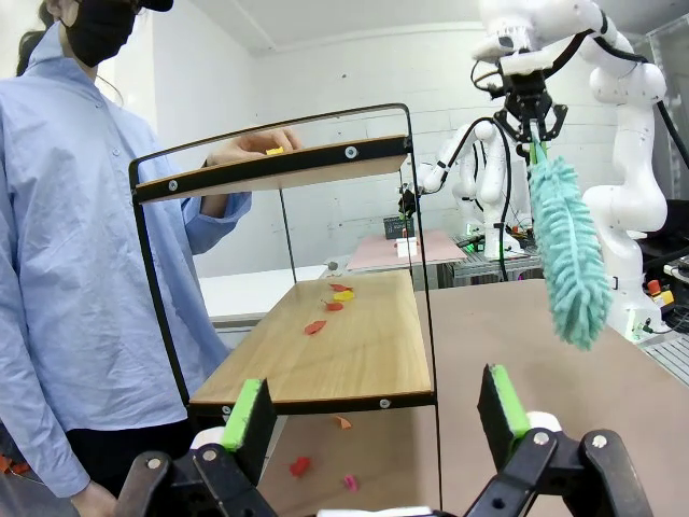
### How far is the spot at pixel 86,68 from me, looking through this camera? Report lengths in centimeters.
44cm

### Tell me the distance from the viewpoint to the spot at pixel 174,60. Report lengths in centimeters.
200cm

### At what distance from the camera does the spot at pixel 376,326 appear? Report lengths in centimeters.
41cm

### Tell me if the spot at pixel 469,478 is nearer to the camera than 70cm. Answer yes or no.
yes

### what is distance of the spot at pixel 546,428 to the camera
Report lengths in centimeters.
9cm

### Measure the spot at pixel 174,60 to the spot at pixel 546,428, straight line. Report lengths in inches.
100in

